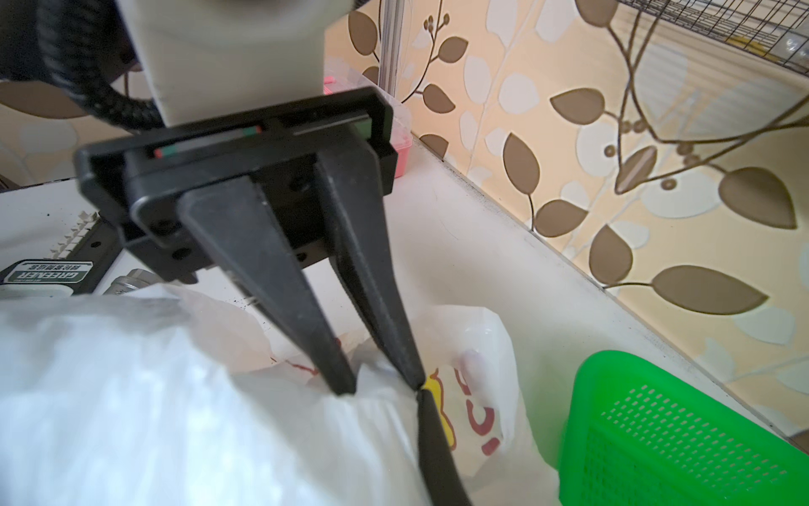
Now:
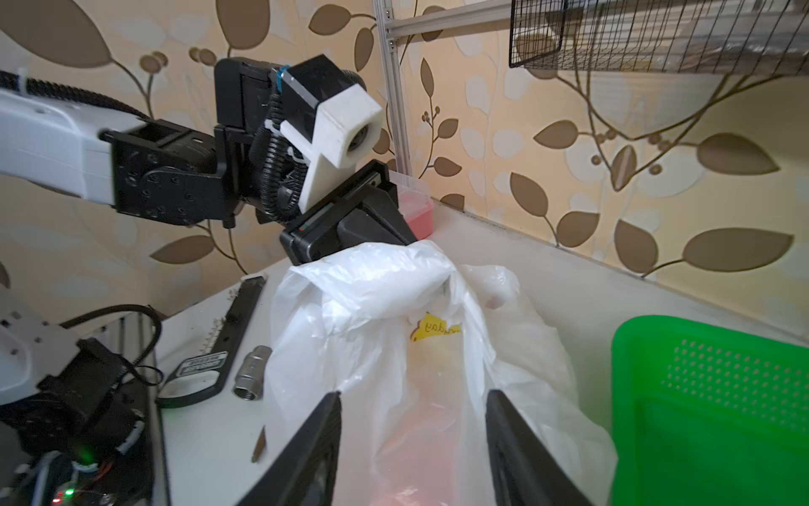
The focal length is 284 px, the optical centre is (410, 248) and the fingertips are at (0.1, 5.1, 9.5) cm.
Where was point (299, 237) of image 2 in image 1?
[138, 168]
